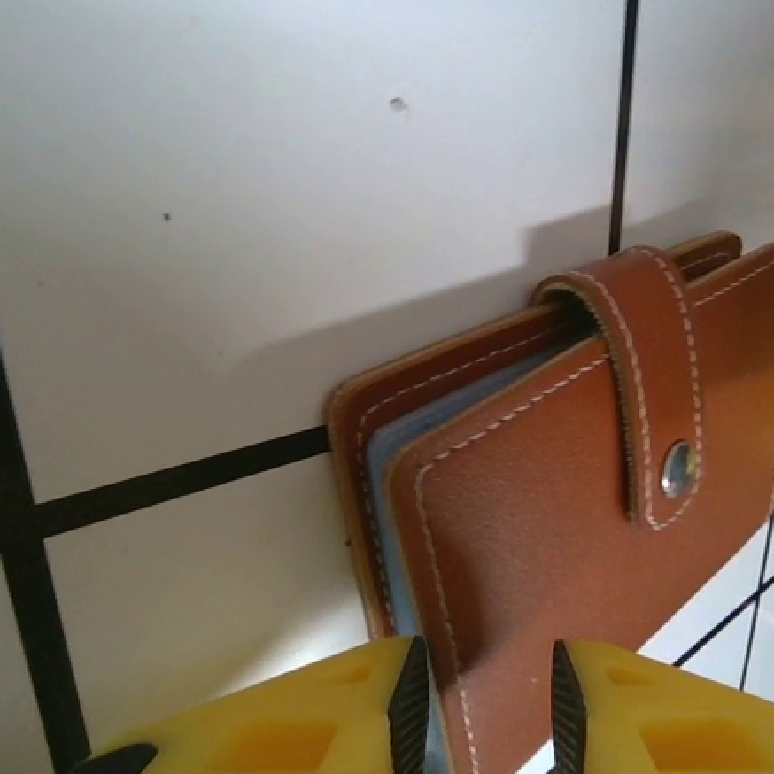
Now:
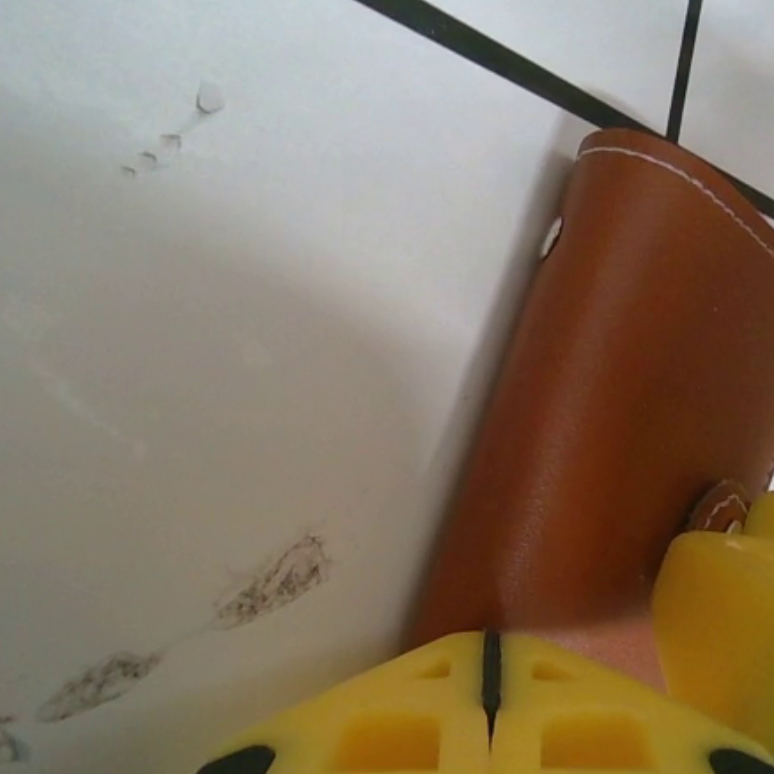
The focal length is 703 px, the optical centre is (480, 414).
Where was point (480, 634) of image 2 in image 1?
on the gripper
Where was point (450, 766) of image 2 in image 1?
on the gripper
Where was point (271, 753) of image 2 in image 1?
on the gripper
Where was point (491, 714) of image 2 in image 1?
on the gripper
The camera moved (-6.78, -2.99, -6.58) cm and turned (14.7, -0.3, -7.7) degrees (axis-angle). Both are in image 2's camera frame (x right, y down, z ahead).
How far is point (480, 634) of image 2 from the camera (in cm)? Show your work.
Same point in image 1: it moves with the camera, so can't triangulate
Depth by eye ≈ 9.0 cm
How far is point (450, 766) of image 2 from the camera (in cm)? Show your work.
Same point in image 1: it moves with the camera, so can't triangulate
Depth by eye ≈ 6.1 cm
